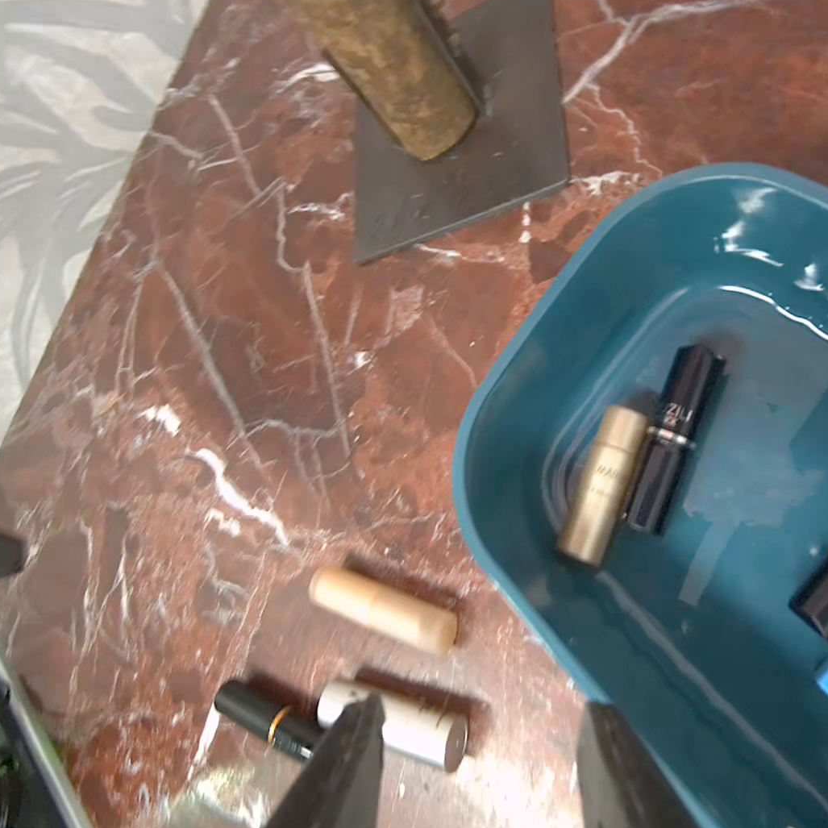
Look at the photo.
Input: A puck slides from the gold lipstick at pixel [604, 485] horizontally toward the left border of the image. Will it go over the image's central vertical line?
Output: yes
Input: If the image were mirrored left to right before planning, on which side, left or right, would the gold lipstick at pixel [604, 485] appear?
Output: left
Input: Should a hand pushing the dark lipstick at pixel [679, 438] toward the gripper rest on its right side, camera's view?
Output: yes
